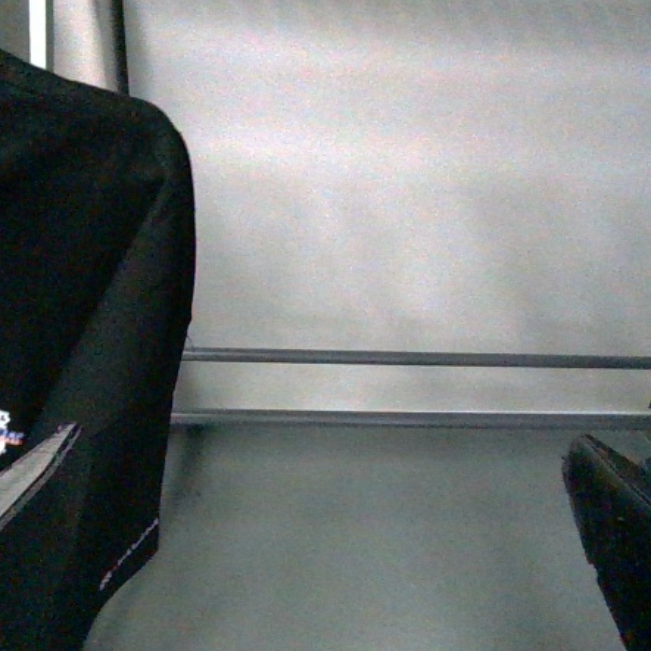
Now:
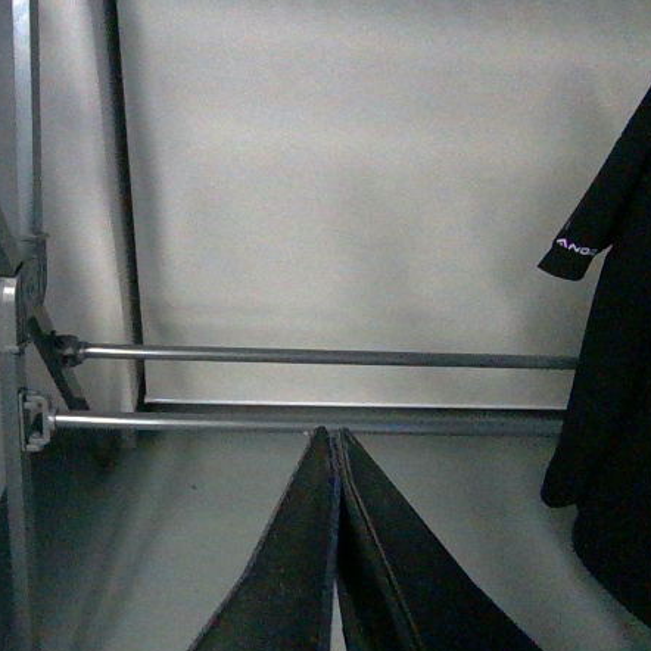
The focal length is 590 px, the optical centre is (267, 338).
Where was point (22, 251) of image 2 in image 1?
hidden
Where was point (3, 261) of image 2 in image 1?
hidden
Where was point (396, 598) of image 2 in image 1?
on the gripper
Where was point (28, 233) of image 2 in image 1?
hidden
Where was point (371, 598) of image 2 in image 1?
on the gripper
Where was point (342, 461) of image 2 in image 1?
on the gripper
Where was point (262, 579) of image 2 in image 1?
on the gripper
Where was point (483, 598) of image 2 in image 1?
on the gripper
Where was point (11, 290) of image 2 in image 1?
hidden
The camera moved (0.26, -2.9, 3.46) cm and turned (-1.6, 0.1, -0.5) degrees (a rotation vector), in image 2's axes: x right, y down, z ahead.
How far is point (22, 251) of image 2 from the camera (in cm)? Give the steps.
Match in image 1: hidden, so can't triangulate
Depth: about 87.1 cm
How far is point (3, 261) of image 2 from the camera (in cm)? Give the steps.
Match in image 1: hidden, so can't triangulate
Depth: about 79.7 cm
